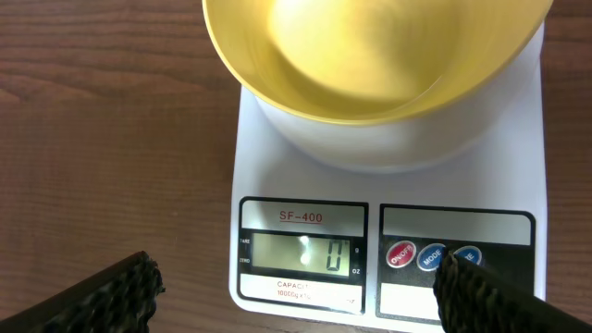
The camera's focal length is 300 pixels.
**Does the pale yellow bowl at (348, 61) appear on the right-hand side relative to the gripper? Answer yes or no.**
Yes

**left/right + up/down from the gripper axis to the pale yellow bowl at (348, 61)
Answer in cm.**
Right 2.4 cm, then up 5.5 cm

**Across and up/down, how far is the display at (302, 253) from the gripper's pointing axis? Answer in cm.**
Right 0.3 cm, then down 3.7 cm

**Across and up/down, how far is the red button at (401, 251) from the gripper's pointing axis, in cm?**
Right 5.1 cm, then down 2.9 cm

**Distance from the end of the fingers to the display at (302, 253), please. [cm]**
6.2 cm

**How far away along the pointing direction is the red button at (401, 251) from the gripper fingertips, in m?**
0.043 m

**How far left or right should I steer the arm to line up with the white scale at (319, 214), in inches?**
Right 0.4 in

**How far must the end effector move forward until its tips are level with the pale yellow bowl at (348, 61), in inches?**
3.1 in

